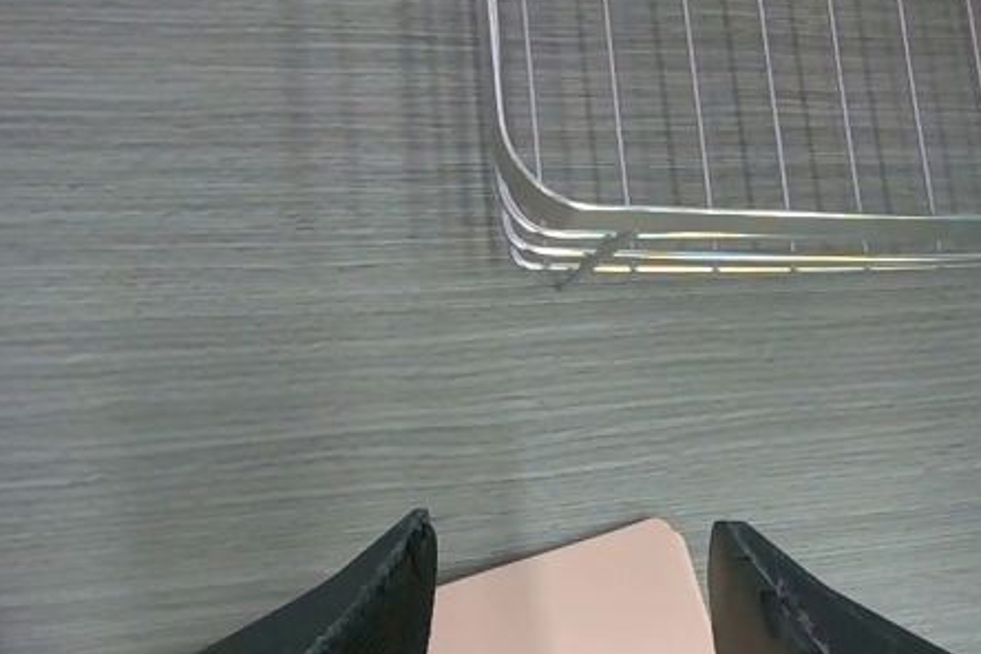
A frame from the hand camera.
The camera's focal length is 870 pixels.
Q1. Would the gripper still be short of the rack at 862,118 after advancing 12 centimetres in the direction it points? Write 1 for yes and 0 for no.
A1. 1

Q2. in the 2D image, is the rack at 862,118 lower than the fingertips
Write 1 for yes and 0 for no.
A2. 0

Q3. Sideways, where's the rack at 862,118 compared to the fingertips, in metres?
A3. right: 0.112 metres

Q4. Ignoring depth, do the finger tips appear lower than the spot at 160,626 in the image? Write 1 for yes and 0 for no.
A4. 0

